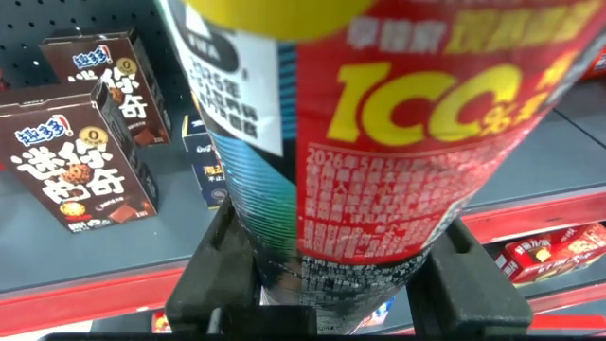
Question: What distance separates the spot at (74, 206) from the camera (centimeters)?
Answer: 30.5 cm

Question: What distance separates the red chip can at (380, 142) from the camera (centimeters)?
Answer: 4.1 cm

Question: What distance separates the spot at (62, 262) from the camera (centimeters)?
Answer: 30.9 cm

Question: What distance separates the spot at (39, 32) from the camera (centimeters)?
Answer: 38.7 cm

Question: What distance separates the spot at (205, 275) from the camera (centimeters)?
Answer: 7.4 cm

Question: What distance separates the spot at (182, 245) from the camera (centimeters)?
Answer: 32.2 cm

